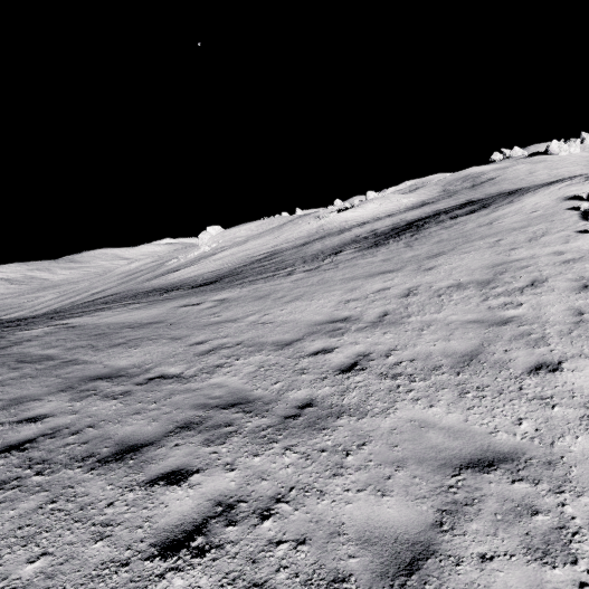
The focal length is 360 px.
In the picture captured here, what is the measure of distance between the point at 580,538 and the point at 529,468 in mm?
887

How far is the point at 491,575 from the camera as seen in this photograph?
10.2ft

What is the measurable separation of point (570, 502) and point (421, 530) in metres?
1.55

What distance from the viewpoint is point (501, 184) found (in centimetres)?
3942

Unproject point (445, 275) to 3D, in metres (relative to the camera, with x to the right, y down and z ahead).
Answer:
(4.77, -0.62, 11.12)

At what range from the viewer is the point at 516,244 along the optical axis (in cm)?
1221

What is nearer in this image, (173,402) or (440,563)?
(440,563)

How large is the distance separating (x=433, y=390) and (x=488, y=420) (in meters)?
1.00

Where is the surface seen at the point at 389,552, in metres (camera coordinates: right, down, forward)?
(0.89, 2.38, 3.45)

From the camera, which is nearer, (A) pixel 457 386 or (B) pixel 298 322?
(A) pixel 457 386

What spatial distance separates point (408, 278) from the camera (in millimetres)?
11693

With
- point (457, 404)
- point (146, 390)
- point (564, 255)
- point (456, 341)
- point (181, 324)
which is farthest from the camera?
point (181, 324)

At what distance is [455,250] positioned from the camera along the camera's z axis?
1342cm

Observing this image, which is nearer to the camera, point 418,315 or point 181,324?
point 418,315

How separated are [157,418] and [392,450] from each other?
4087mm

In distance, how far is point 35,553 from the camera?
3969 millimetres

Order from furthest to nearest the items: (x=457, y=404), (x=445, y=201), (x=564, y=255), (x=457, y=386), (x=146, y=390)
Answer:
1. (x=445, y=201)
2. (x=564, y=255)
3. (x=146, y=390)
4. (x=457, y=386)
5. (x=457, y=404)

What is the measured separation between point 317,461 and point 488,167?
69.3m

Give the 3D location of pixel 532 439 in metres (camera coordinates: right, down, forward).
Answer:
(3.03, 1.83, 4.58)

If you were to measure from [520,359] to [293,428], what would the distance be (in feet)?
13.3

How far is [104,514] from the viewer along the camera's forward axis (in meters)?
4.36

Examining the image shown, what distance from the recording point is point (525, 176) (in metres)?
41.4

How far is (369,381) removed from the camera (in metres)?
6.57
